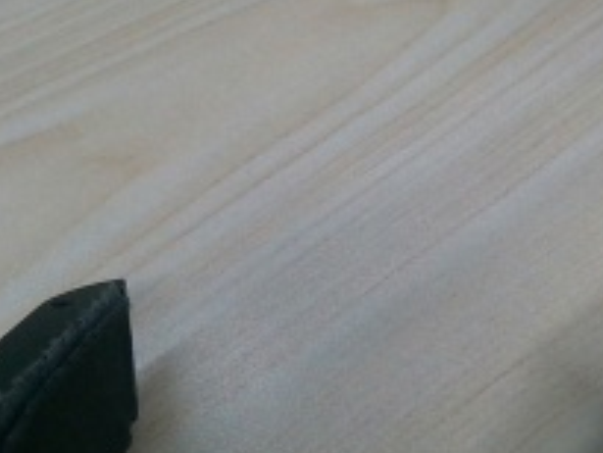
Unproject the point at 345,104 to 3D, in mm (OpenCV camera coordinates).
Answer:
(10, -26, 139)

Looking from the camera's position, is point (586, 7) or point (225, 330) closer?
point (225, 330)

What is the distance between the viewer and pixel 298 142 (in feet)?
0.44

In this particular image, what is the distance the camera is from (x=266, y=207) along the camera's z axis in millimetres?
127

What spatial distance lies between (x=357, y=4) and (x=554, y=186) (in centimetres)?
6.4

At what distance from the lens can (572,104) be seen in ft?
0.45

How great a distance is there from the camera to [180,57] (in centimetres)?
14.8

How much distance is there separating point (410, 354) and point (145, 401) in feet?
0.15

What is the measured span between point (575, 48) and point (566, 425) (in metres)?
0.09

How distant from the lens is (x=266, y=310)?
11.5 cm

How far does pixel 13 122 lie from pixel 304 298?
0.07m

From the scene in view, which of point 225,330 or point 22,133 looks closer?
point 225,330

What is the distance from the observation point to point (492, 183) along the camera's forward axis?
127mm

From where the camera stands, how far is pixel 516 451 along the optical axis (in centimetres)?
10.1

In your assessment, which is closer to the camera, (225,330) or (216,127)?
(225,330)

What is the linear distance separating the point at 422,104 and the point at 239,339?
6.4cm

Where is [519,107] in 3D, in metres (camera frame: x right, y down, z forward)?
(0.047, -0.025, 0.137)

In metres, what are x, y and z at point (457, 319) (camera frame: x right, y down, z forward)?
(0.028, 0.017, 0.113)

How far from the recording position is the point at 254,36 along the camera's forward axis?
0.15 m

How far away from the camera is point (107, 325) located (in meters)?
0.08

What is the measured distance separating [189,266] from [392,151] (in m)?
0.05
